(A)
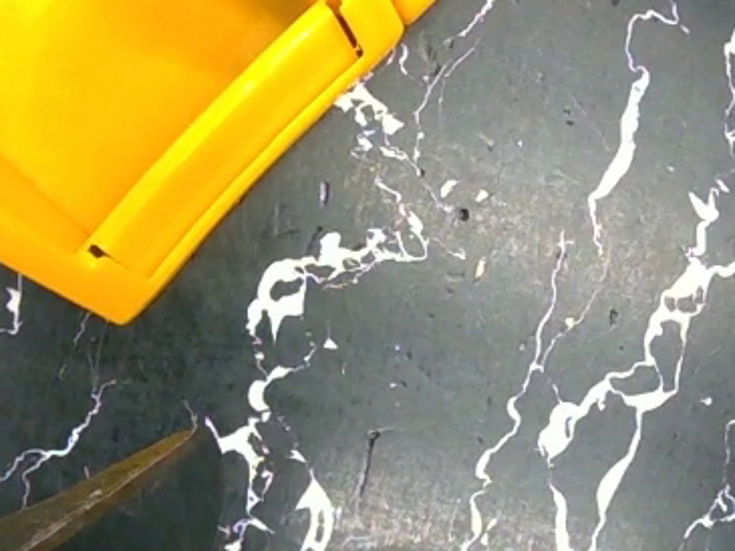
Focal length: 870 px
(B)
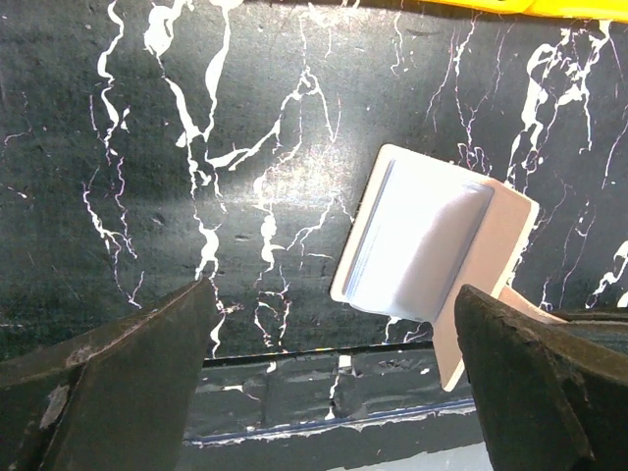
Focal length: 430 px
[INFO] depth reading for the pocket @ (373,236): 26 cm
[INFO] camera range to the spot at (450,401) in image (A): 29 cm
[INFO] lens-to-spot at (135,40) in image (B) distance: 19 cm
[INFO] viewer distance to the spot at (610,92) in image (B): 28 cm
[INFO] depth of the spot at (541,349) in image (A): 30 cm
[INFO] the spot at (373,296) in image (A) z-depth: 29 cm
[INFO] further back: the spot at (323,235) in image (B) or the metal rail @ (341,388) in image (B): The metal rail @ (341,388) in image (B)
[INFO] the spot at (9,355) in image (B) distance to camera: 23 cm
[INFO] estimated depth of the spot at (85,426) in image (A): 28 cm
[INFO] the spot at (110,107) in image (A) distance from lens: 28 cm
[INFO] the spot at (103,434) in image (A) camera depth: 28 cm
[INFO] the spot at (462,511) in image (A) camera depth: 30 cm
